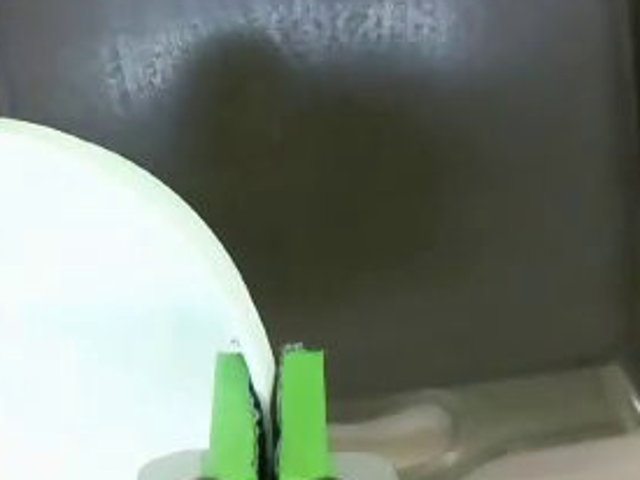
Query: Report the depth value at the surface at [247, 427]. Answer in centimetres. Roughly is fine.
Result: 13 cm
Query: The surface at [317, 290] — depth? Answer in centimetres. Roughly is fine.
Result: 33 cm
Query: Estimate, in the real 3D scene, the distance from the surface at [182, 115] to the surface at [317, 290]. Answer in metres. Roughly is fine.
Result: 0.09 m
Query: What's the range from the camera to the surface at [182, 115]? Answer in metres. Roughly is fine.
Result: 0.32 m
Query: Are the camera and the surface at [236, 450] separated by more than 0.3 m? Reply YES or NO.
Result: NO
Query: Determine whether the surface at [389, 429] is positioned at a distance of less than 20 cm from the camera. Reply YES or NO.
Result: NO
